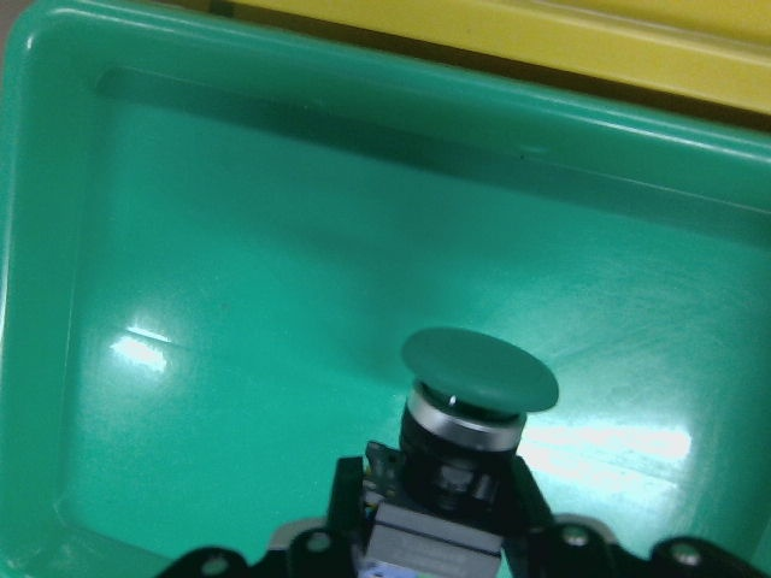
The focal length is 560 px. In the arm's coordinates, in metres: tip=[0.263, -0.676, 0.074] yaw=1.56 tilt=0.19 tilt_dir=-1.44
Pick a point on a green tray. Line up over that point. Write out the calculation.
Green tray: pixel (242, 205)
Where the gripper would land: (429, 490)
Offset right in the picture ≈ -0.082 m
Offset up in the picture ≈ 0.083 m
Picture right, in the arm's axes = (cos(yaw), sin(yaw)) = (cos(1.56), sin(1.56)) = (0.011, 1.000)
Picture up, in the arm's axes = (-sin(yaw), cos(yaw)) = (-1.000, 0.011)
Move = offset right · picture right + offset up · picture up = -0.082 · (0.011, 1.000) + 0.083 · (-1.000, 0.011) = (-0.084, -0.081) m
Target = tip + move = (0.263, -0.676) + (-0.084, -0.081) = (0.179, -0.757) m
Length of the move = √((-0.084)² + (-0.081)²) = 0.117 m
Lined up before the move (within 0.02 m)? 0.117 ≥ 0.02, so no
